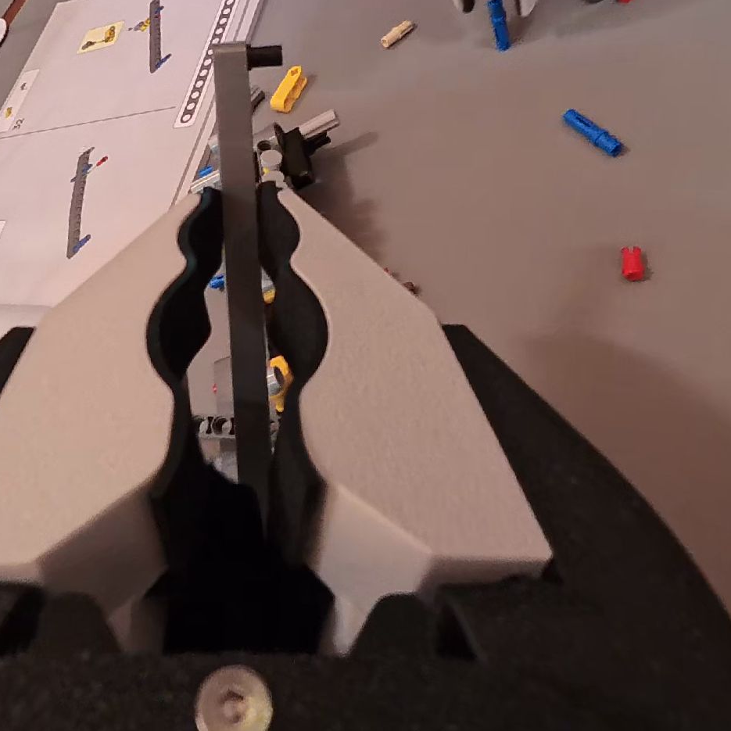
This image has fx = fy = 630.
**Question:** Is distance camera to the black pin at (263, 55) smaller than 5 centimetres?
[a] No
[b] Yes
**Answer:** a

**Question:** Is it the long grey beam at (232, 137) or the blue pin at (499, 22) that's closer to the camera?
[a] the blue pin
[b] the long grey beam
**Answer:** b

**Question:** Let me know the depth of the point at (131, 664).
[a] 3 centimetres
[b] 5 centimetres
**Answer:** b

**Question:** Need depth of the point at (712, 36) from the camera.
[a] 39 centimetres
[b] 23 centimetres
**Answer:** b

